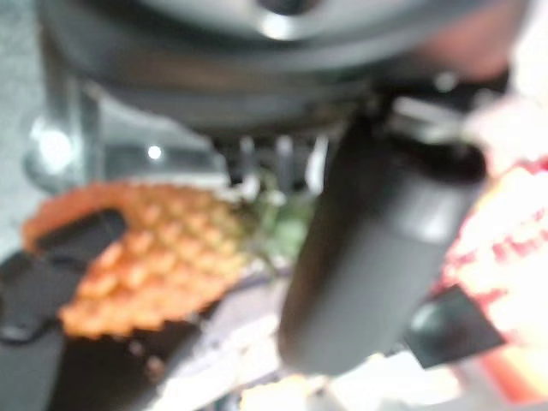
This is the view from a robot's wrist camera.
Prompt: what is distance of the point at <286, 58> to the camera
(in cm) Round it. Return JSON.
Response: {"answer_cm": 4}

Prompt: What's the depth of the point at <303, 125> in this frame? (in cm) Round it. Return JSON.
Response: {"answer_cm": 6}

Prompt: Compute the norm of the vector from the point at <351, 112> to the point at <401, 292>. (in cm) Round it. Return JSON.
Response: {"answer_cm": 4}

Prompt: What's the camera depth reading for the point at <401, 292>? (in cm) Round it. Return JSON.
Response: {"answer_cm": 6}

